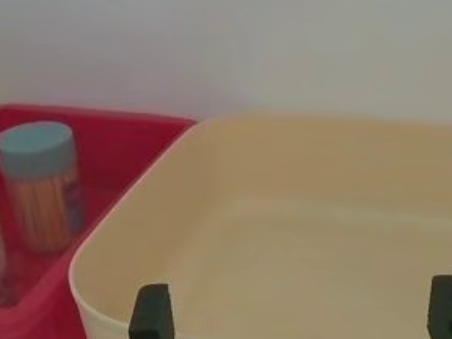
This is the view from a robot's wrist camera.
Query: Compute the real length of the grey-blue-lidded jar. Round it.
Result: about 3 inches
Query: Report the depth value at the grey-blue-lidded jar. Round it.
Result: about 15 inches
